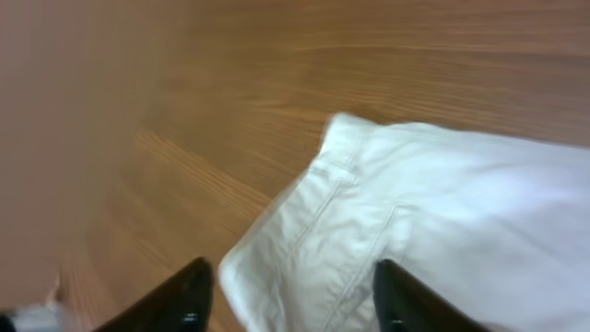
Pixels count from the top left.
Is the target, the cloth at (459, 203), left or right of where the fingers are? Right
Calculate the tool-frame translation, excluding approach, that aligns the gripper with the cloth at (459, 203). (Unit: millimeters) 130 mm to the right, then 52 mm down
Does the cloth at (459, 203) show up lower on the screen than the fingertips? No
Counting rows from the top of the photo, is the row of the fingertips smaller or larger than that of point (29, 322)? Smaller
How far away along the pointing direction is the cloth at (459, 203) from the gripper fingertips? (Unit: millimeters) 128 mm
